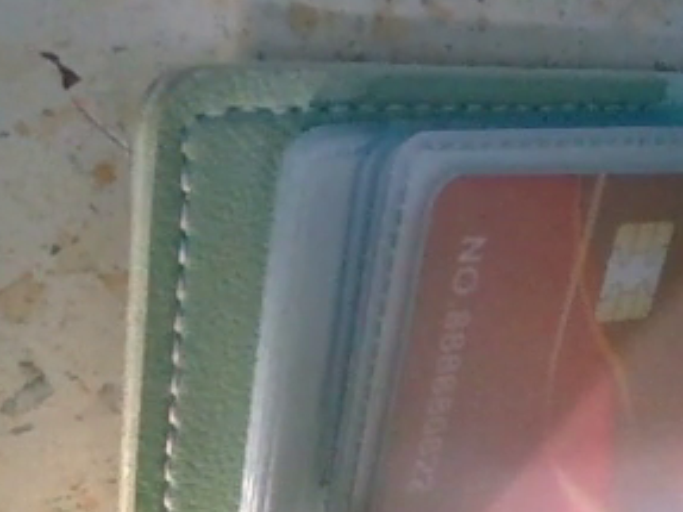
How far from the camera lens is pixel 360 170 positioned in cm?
8.1

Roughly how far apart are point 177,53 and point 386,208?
0.022 meters

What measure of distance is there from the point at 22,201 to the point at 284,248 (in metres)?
0.023

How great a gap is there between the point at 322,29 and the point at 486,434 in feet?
0.147

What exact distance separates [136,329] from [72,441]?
0.012 meters

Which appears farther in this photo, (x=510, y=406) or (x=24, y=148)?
(x=510, y=406)

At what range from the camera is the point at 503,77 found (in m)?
0.092

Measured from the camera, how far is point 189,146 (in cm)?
7.8

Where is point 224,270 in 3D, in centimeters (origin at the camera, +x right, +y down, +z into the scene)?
(-1.0, 0.1, 8.4)

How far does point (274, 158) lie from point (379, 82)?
0.041 feet

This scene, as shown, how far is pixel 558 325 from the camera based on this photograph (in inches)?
3.77

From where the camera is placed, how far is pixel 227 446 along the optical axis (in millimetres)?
90

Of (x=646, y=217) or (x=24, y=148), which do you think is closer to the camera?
(x=24, y=148)

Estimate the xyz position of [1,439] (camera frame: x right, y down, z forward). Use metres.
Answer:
(-0.030, 0.016, 0.081)

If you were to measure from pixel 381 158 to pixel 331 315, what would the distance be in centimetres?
1.5

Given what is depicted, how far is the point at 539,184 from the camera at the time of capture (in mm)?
88

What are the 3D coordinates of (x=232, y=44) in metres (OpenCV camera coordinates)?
(-0.009, -0.018, 0.078)

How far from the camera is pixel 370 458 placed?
9.1 cm

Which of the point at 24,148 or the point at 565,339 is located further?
the point at 565,339

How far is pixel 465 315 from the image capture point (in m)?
0.089

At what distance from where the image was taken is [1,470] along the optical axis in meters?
0.082
